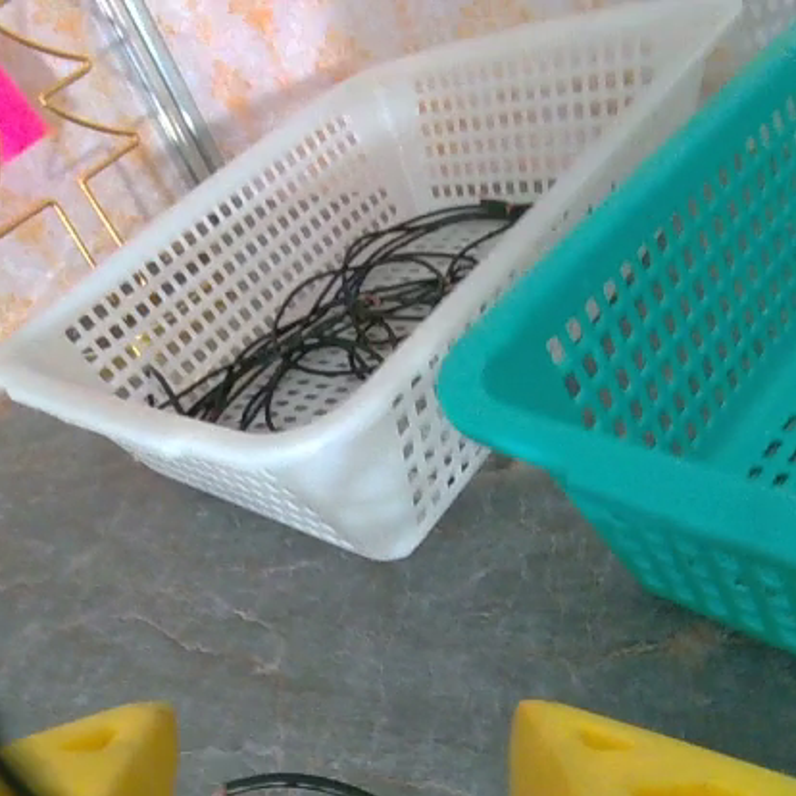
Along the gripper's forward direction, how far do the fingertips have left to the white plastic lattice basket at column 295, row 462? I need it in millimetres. Estimated 129 mm.
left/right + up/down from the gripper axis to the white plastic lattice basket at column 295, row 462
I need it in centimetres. The gripper should go 1.4 cm left and 2.6 cm down.
